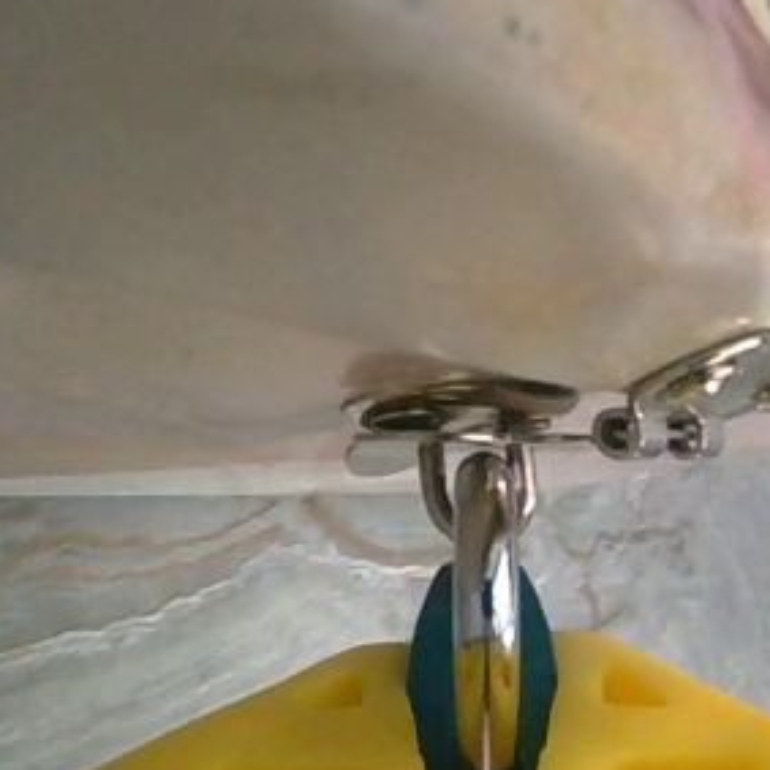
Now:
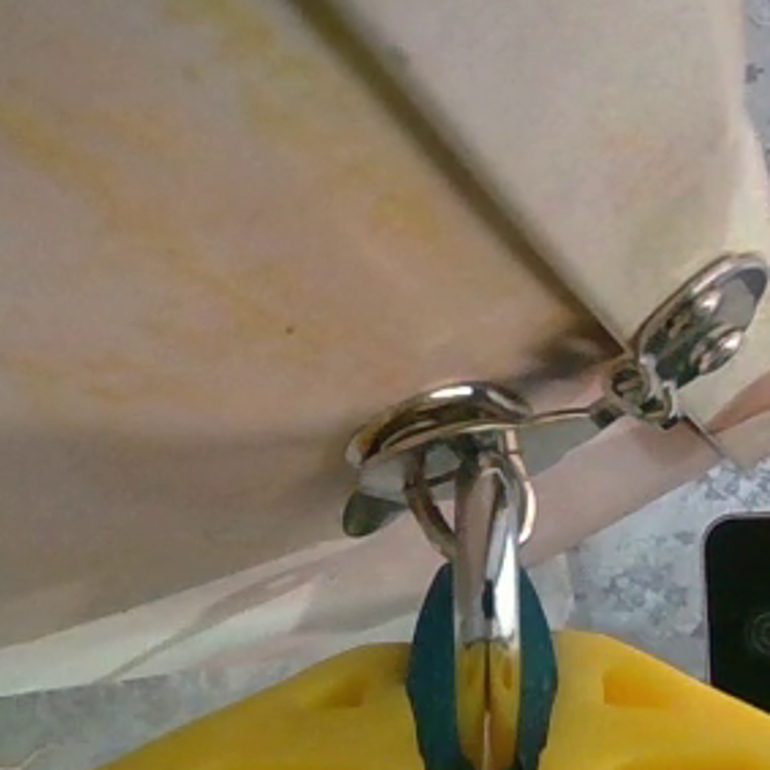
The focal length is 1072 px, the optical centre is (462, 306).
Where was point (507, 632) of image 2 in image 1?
moved
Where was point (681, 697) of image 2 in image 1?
on the gripper
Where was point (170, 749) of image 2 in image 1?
on the gripper
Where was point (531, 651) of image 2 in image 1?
on the gripper
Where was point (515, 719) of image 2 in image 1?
on the gripper
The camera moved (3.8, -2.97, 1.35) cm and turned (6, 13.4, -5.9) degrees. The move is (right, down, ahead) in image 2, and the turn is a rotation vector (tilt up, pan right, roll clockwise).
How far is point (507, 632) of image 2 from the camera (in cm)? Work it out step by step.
Match in image 1: it moved, so can't triangulate
Depth ≈ 7.7 cm
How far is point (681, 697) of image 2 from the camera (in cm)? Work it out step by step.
Match in image 1: it moves with the camera, so can't triangulate
Depth ≈ 7.8 cm
